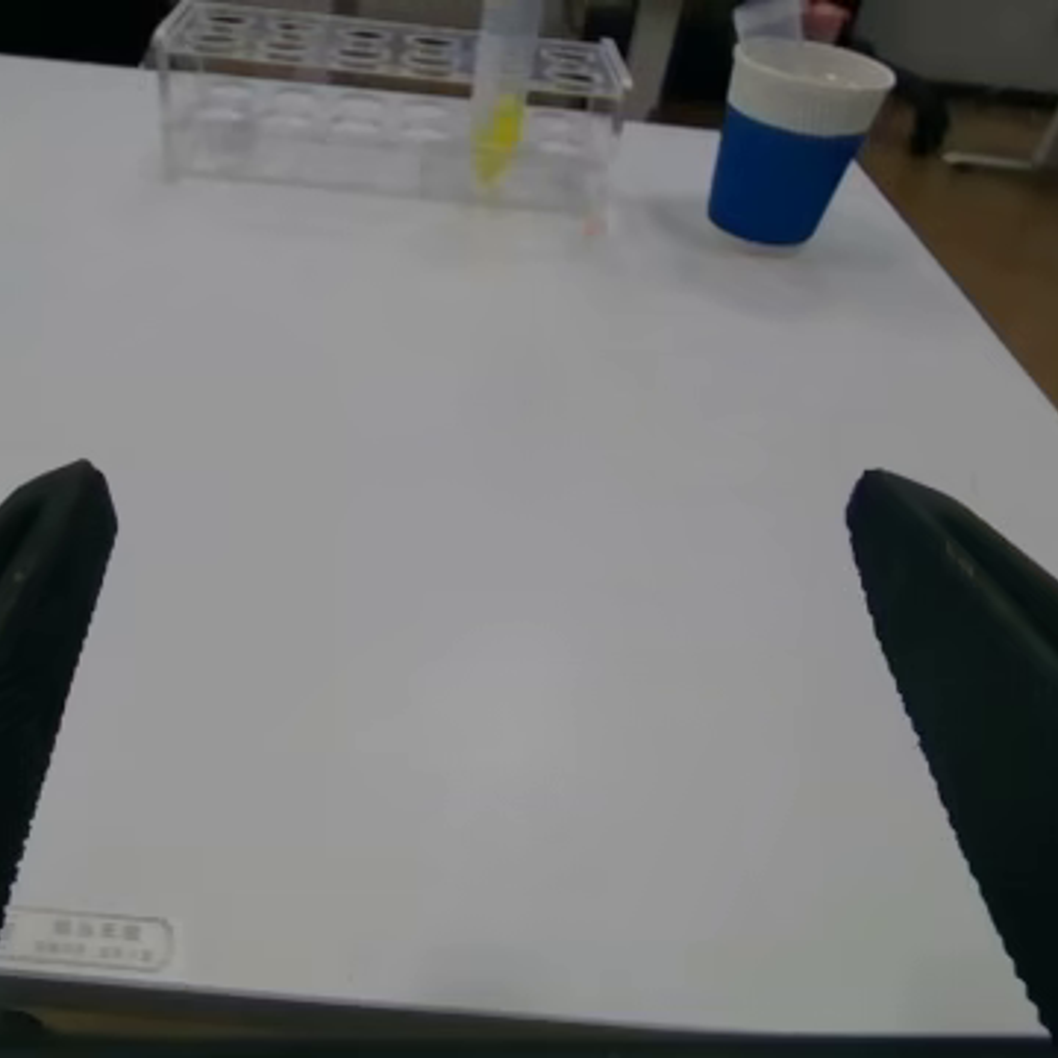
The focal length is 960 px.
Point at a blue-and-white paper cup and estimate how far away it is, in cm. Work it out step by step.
Position in the image: (812, 86)
Edges: (724, 132), (854, 155)
Size in pixels = √((854 − 724)² + (155 − 132)²) = 132 px
Actual size ≈ 6.4 cm
Distance from the camera = focal length × actual size / size in pixels = 960 × 6.4 / 132 = 46.5 cm
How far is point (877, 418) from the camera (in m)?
0.407
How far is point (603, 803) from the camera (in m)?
0.259
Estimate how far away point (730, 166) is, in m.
0.495
